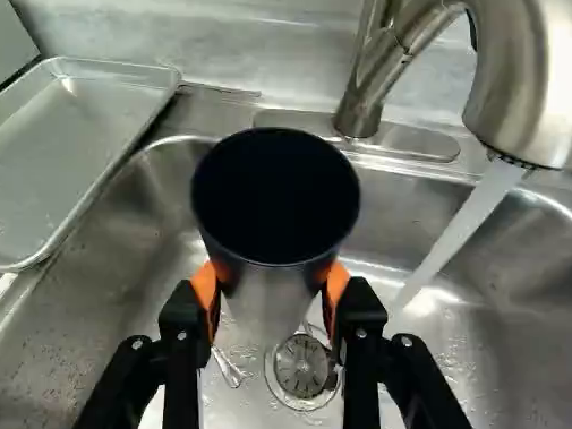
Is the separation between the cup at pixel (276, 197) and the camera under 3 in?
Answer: No
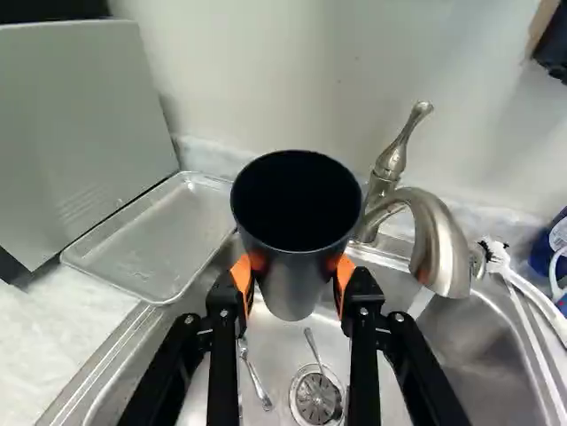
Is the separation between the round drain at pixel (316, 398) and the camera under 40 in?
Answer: Yes
